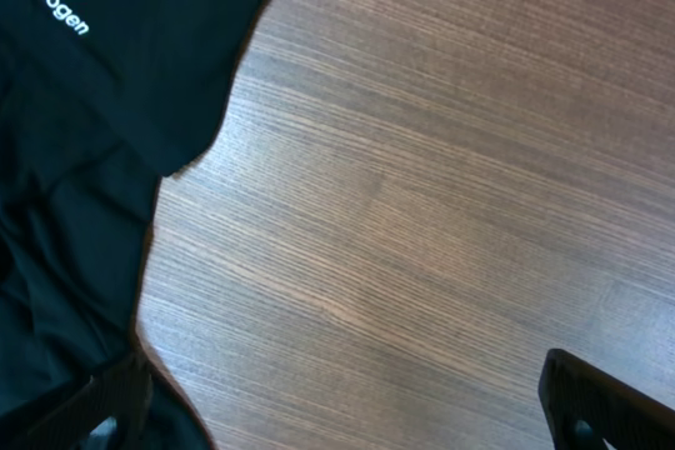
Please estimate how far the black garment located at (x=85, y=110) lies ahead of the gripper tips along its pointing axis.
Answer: approx. 7.1 inches
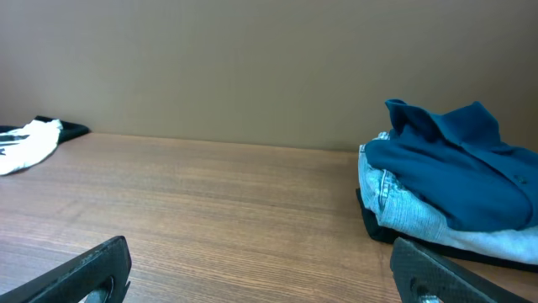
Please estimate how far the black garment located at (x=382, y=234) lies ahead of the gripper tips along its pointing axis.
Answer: approx. 8.1 inches
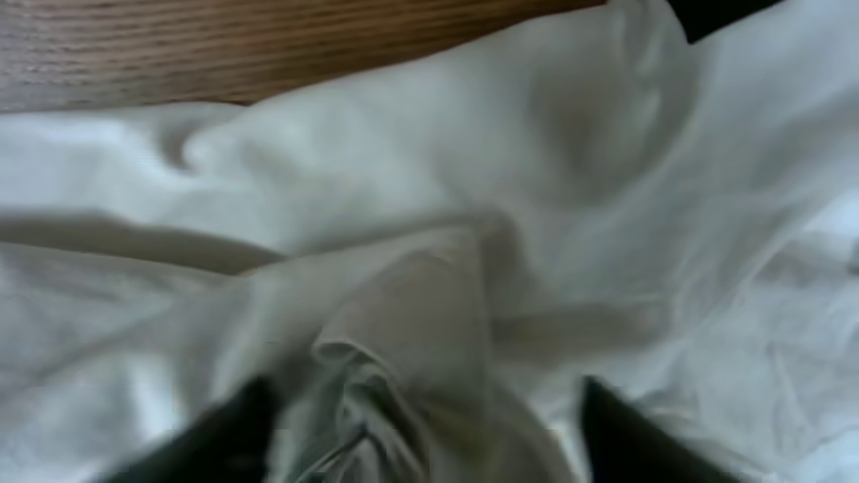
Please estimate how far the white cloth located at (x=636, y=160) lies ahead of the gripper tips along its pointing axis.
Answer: approx. 2.8 inches
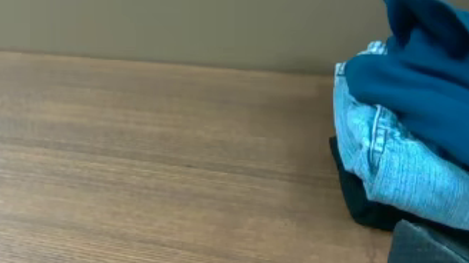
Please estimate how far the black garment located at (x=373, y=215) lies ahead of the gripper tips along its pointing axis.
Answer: approx. 8.0 inches
